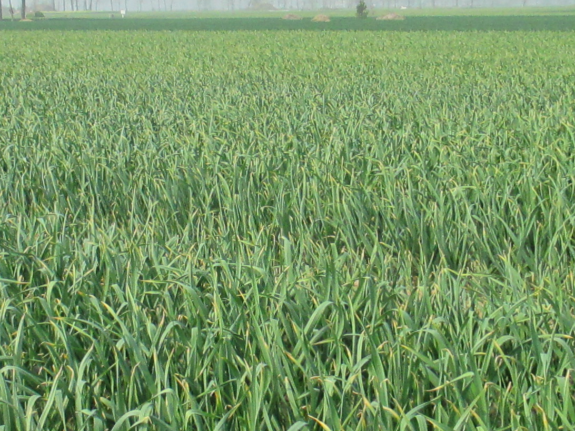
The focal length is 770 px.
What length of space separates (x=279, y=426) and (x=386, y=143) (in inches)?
141

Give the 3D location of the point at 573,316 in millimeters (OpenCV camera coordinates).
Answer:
(891, 317, 2442)

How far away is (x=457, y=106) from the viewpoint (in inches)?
294

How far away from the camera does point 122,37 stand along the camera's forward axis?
23.6 metres

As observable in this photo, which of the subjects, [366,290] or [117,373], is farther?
[366,290]

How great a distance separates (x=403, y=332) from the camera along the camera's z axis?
2.08 m

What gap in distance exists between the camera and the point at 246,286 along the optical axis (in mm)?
2632

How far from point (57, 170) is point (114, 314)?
297 cm

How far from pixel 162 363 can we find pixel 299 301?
47cm

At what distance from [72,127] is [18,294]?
3.97 metres

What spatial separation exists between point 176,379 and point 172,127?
4510 mm

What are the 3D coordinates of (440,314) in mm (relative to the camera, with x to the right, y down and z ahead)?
(464, 303, 2357)

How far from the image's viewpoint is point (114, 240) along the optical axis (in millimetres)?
3337

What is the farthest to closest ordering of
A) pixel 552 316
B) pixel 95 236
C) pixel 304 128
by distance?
pixel 304 128 > pixel 95 236 > pixel 552 316

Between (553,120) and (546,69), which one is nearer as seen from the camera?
(553,120)

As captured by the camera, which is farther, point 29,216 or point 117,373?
point 29,216

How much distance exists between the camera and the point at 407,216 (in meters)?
4.00

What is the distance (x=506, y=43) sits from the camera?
17.6 m

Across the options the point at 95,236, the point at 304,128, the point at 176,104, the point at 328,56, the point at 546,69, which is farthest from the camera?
the point at 328,56

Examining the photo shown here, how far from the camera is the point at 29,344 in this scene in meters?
2.31

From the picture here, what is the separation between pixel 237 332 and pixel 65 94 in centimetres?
733

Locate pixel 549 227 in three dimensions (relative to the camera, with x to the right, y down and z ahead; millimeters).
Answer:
(1285, 62, 3866)

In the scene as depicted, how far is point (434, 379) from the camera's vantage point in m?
1.94
